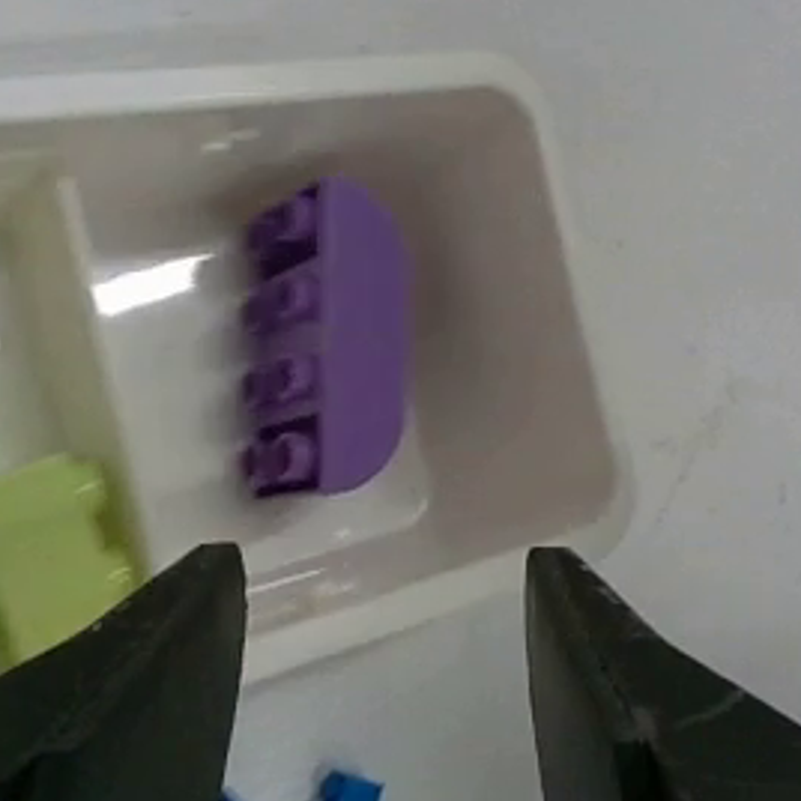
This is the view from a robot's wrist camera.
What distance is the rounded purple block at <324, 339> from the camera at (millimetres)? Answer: Around 226 millimetres
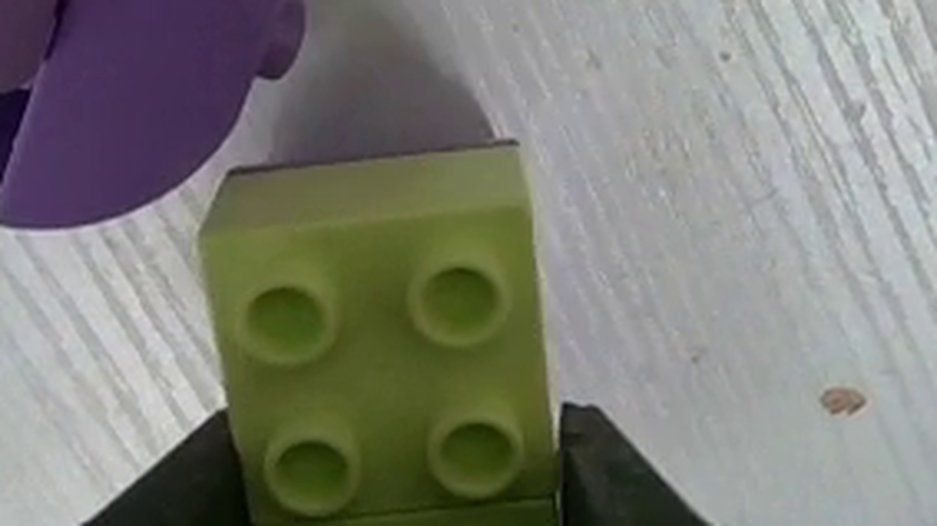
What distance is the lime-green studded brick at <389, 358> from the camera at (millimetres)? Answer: Around 124 millimetres
